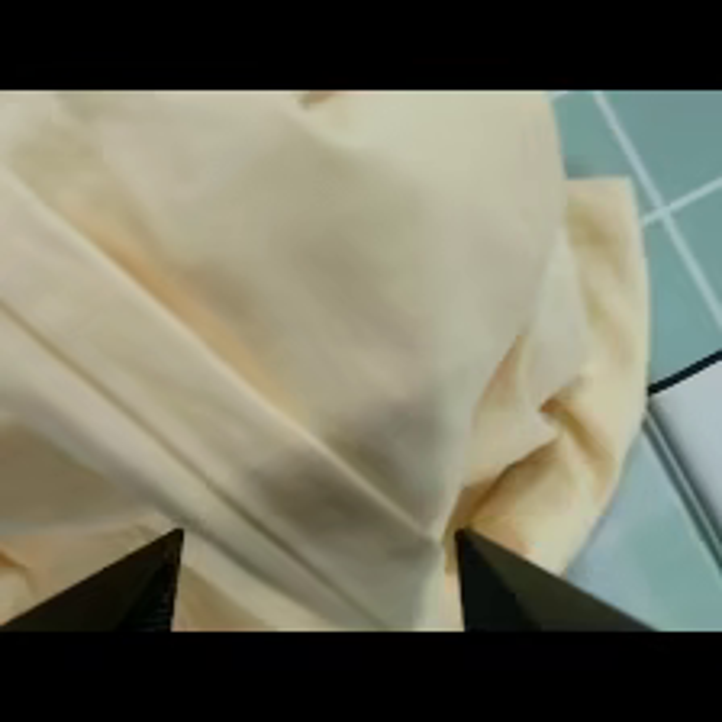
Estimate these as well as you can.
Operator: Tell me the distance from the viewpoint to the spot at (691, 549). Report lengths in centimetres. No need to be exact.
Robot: 26 centimetres.
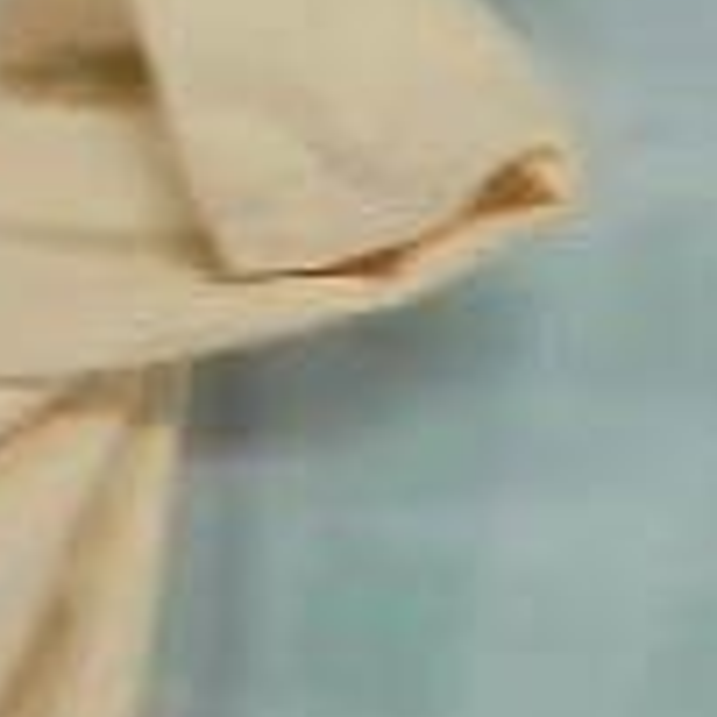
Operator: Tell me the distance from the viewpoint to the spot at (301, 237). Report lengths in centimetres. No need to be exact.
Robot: 31 centimetres.
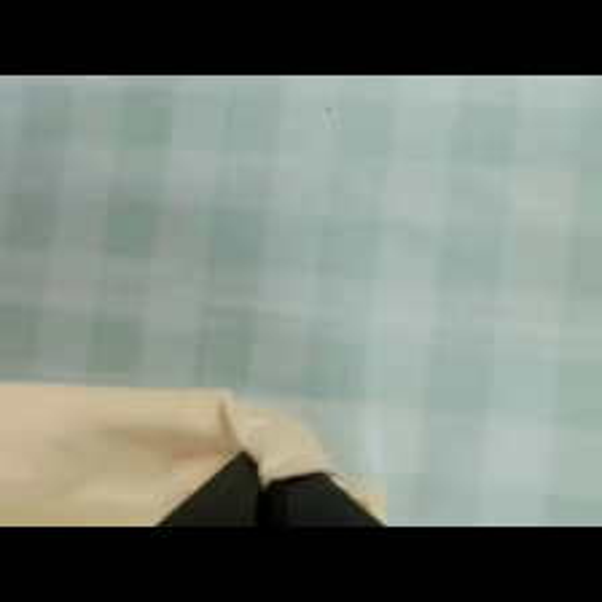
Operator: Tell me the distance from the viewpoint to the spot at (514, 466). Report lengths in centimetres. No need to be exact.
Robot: 39 centimetres.
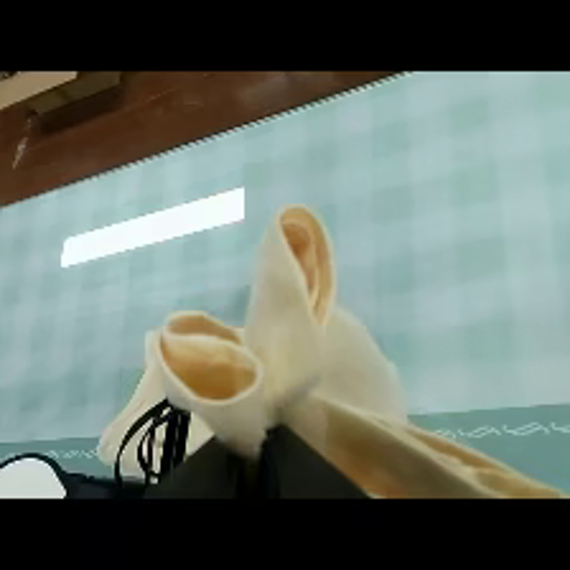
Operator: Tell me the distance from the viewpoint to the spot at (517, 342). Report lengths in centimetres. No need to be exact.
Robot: 47 centimetres.
